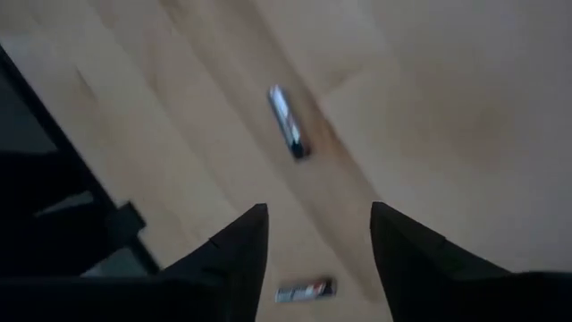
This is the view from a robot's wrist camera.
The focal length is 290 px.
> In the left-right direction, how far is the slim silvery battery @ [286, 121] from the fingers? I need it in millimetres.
12 millimetres left
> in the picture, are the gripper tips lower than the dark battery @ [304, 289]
no
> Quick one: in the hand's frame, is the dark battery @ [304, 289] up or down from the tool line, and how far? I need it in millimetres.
98 millimetres down
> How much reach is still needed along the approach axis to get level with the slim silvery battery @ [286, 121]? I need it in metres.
roughly 0.072 metres
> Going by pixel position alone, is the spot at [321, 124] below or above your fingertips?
above
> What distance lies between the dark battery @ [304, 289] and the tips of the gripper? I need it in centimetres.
roughly 11.7 centimetres
